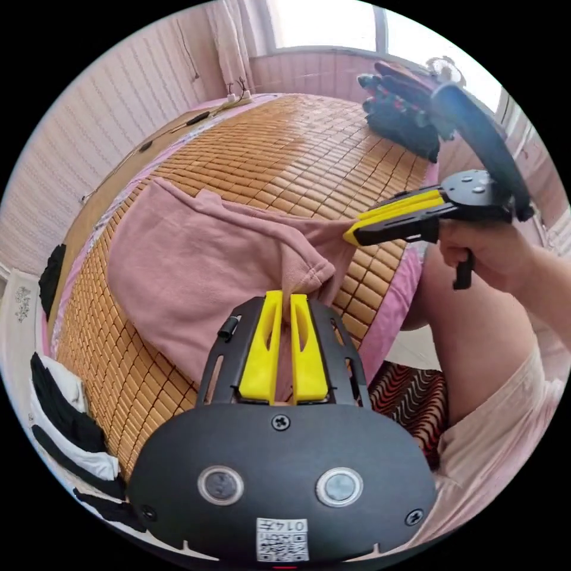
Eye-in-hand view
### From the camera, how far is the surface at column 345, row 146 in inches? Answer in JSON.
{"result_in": 12.6}

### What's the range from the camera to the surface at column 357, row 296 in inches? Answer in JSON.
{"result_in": 8.6}

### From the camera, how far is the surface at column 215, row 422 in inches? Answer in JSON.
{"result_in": 1.7}

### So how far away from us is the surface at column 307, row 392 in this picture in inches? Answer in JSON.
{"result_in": 2.4}

